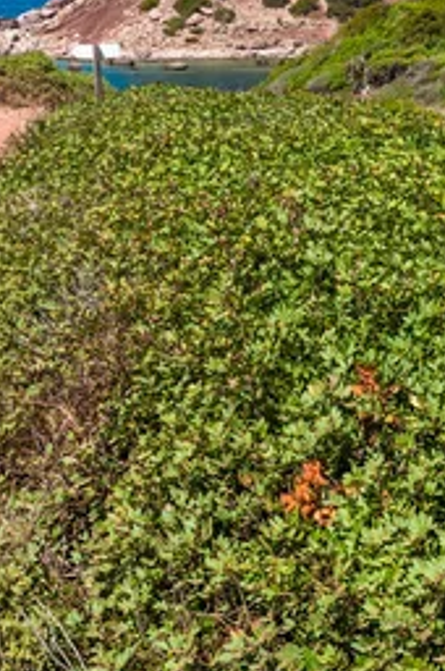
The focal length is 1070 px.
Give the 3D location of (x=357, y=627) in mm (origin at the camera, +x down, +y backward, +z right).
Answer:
(1024, -3740, 475)

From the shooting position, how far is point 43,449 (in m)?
6.35

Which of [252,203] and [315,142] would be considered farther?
[315,142]

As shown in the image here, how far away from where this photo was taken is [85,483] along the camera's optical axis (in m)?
5.50

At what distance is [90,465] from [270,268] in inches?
61.9

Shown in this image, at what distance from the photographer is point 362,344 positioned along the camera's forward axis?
5.22 metres

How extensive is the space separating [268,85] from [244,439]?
31.0m

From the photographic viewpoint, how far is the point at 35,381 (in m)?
6.61

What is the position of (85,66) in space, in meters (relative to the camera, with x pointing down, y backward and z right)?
(-15.70, -63.43, -7.95)

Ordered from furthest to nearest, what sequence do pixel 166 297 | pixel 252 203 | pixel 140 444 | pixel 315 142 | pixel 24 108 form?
1. pixel 24 108
2. pixel 315 142
3. pixel 252 203
4. pixel 166 297
5. pixel 140 444

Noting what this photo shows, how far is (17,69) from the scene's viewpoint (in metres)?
25.5

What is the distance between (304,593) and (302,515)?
44cm

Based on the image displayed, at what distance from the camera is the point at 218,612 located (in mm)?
4203

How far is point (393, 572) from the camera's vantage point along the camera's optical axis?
369 cm

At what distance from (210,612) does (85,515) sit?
145cm

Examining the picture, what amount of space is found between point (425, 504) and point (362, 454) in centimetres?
53

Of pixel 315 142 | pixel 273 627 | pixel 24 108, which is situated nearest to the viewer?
pixel 273 627

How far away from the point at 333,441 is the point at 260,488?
14.7 inches

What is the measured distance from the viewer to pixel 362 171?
811 cm

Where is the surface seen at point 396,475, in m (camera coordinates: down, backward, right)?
(0.57, -4.29, 0.70)

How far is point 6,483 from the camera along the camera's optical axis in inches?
251

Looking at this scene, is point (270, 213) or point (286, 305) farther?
point (270, 213)
